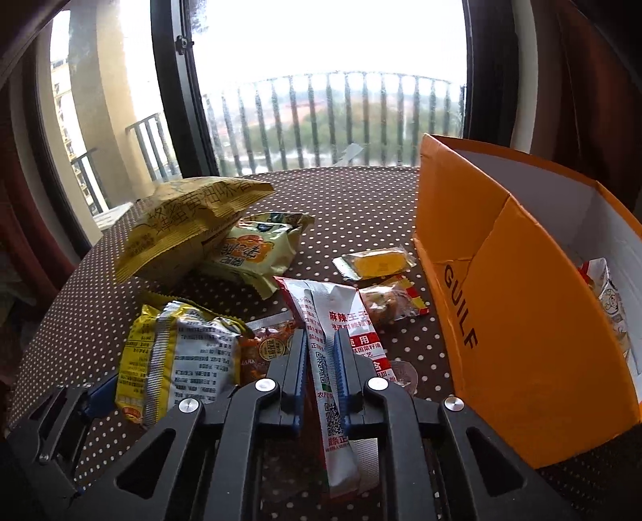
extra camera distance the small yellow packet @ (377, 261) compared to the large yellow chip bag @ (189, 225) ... 31 mm.
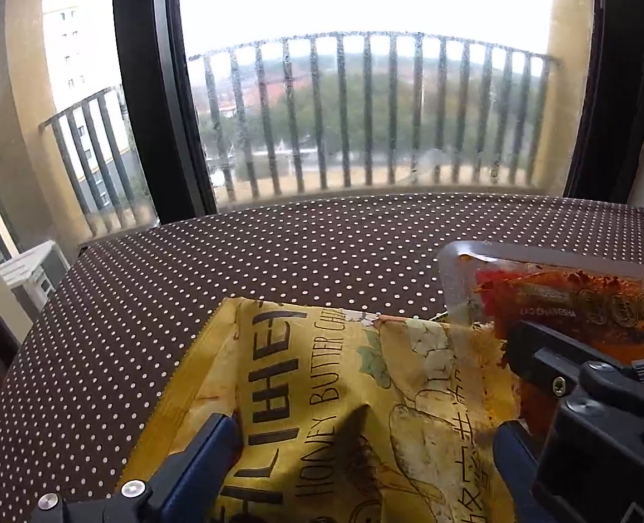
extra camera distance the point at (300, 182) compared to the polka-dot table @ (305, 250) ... 247 mm.
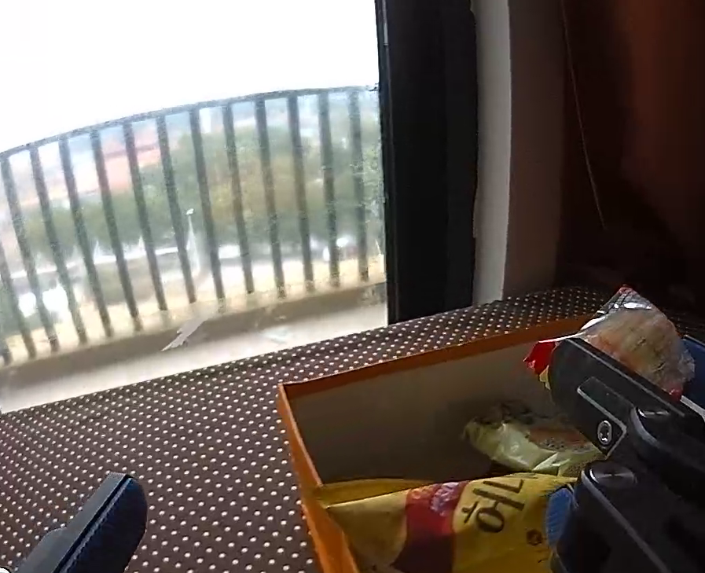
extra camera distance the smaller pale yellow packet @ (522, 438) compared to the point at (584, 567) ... 229 mm.
